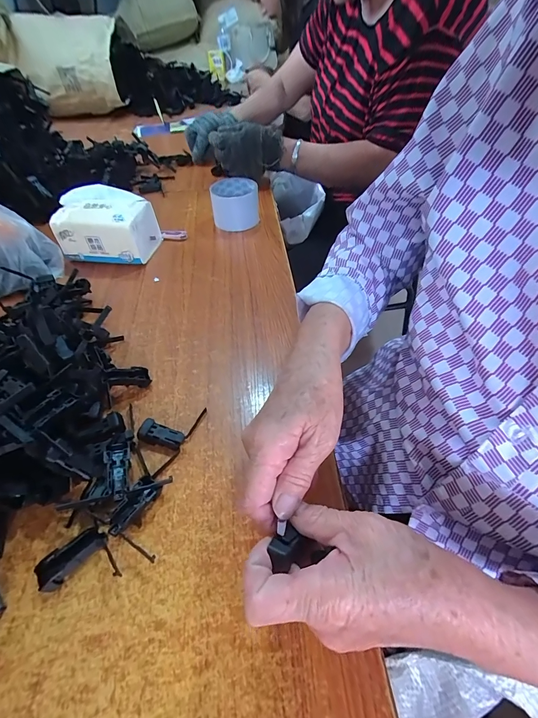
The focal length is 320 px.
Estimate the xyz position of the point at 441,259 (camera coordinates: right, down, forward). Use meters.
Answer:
(0.123, -0.071, 0.233)

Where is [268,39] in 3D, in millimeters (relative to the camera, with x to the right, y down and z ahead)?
(-3, -1365, 1390)

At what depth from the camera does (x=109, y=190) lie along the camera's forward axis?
1.662ft

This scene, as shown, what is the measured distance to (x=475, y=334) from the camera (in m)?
0.227

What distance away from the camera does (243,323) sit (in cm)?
43.5

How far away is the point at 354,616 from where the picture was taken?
165 millimetres

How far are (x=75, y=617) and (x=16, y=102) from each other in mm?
982

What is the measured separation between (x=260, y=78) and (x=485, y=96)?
4.617 ft

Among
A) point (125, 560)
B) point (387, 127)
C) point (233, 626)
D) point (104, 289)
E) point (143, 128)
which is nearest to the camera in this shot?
point (233, 626)

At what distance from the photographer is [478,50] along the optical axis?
0.701 ft

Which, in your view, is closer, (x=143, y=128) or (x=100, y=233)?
(x=100, y=233)

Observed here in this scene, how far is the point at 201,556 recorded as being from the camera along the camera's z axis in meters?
0.257

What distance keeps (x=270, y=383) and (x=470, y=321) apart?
0.207m

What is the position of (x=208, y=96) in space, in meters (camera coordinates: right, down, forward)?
(-0.218, -0.946, 1.172)

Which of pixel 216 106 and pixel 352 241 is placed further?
pixel 216 106

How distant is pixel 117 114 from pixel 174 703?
57.41 inches

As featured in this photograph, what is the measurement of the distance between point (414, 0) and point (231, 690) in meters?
0.862

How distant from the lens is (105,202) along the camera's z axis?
1.600 ft

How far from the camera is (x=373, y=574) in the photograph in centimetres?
17.0

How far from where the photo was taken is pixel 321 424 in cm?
22.0

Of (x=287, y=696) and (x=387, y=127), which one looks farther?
(x=387, y=127)

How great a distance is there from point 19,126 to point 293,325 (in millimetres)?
776

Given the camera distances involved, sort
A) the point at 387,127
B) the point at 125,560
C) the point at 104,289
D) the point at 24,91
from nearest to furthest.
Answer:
the point at 125,560 < the point at 104,289 < the point at 387,127 < the point at 24,91
